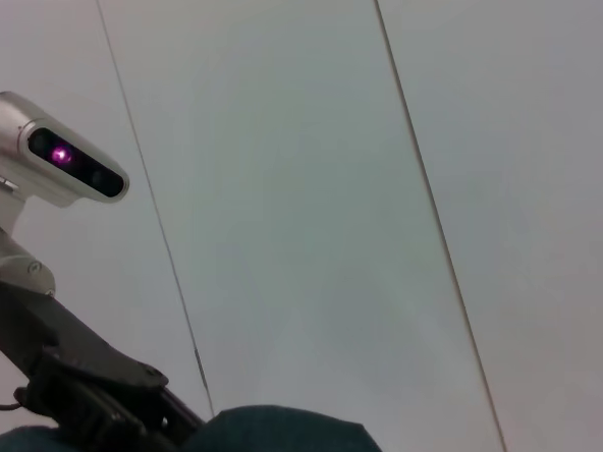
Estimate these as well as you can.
How far are the point at 213,35 and the point at 219,45 from each other? Give it in millimetres. Leave out the unit.

13

Please report the distance between the lens and the point at 152,341. Give it in millimetres. Leave out the unit.

792

Judging from the image, how far is the point at 579,435 from the point at 417,444? Give it in millimetres. Leave out the unit.

139

Is it more than 300 mm from the camera to the point at 219,45? Answer yes or no.

Yes

